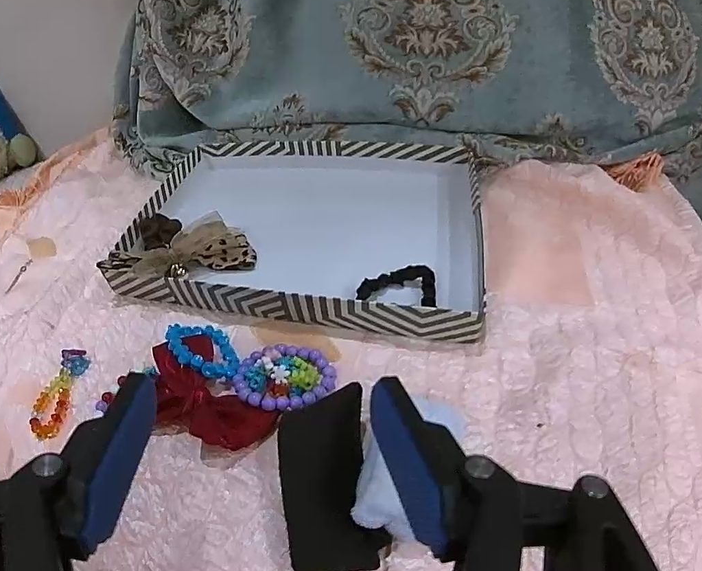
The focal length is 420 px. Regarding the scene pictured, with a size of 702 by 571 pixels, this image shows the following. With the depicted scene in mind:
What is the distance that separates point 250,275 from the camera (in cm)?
36.5

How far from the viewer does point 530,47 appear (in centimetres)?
40.6

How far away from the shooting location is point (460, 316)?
28.4cm

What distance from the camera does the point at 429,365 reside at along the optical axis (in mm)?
294

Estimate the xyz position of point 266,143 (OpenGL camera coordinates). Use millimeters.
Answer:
(-95, 167, -466)

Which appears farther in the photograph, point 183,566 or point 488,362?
point 488,362

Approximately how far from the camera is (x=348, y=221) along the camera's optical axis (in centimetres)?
41.0

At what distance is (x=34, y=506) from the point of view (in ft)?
0.17

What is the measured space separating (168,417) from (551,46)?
1.753 feet

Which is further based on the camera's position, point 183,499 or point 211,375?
point 211,375

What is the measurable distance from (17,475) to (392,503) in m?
0.17

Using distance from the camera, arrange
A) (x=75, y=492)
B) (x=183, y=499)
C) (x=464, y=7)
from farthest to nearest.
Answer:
1. (x=464, y=7)
2. (x=183, y=499)
3. (x=75, y=492)

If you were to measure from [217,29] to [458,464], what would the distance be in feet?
1.96

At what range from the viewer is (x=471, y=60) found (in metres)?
0.43

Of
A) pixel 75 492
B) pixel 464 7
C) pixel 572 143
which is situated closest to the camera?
pixel 75 492

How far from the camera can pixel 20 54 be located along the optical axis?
0.56m

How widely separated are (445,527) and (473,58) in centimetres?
49.5

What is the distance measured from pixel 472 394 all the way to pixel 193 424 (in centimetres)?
18.3

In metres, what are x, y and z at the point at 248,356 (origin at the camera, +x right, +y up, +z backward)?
(-0.076, -0.054, -0.307)

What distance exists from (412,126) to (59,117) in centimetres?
69.8

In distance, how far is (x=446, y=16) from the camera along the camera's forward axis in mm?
416

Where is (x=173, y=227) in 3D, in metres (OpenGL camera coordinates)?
(-0.175, 0.058, -0.389)

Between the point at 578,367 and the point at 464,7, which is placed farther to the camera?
the point at 464,7
